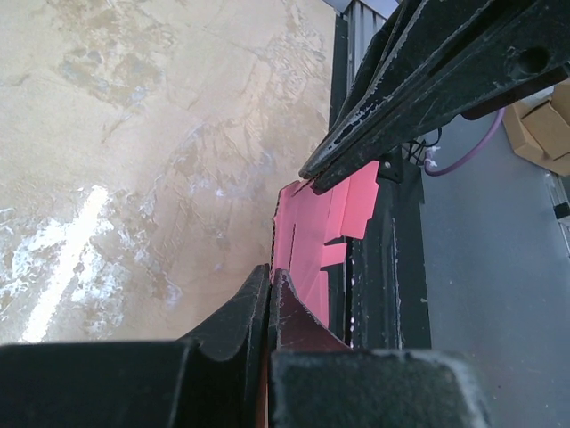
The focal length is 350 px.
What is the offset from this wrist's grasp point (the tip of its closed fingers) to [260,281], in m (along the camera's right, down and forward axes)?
(-0.002, -0.002, -0.028)

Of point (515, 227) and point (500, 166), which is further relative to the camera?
point (500, 166)

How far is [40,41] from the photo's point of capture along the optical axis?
31.6 cm

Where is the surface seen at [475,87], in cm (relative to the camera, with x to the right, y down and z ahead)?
(5.8, -4.0, 10.8)

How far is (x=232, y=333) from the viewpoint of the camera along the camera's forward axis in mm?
79

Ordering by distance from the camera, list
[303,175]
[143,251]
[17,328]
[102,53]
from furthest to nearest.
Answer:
[102,53], [143,251], [17,328], [303,175]

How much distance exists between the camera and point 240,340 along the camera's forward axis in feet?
0.24

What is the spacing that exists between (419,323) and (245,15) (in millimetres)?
461

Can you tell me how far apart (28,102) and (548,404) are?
68.1 cm

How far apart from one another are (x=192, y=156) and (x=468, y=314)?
1.289 ft

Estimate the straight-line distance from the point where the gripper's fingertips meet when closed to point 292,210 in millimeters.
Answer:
31

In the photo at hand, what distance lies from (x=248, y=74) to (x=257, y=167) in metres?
0.14

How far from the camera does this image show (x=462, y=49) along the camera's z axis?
0.11 m

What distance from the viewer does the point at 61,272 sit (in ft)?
0.83

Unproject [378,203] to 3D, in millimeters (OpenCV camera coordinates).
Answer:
(114, -17, 450)

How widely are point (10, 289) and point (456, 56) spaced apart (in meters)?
0.29

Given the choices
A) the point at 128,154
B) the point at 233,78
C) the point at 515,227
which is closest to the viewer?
the point at 128,154

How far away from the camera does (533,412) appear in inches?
17.22

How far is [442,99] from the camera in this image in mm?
113

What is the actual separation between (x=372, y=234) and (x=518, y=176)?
17.92 inches

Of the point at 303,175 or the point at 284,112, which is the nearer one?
the point at 303,175

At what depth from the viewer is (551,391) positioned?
0.47 meters

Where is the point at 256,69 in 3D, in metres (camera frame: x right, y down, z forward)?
(-0.045, -0.189, 0.445)

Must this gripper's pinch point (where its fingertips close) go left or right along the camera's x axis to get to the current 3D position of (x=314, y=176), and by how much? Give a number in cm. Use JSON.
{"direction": "right", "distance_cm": 1.8}

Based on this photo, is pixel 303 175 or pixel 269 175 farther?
pixel 269 175

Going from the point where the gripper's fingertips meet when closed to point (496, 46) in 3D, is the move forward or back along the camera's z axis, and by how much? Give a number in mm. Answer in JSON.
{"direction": "back", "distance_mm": 48}

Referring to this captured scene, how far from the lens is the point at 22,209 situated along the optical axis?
257mm
